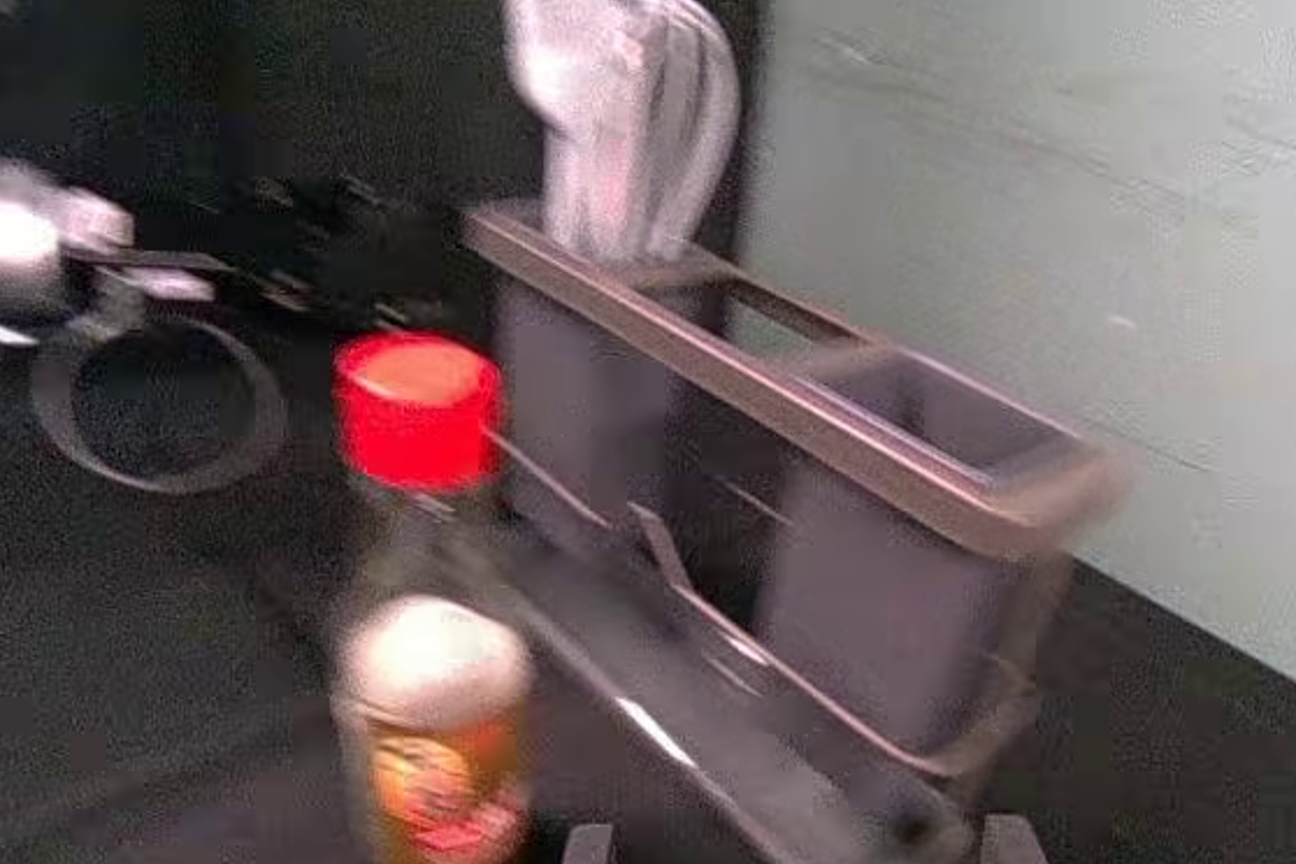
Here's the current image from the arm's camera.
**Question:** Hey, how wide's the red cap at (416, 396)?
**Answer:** roughly 3.3 centimeters

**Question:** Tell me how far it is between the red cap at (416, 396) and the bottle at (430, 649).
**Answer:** roughly 6.3 centimeters

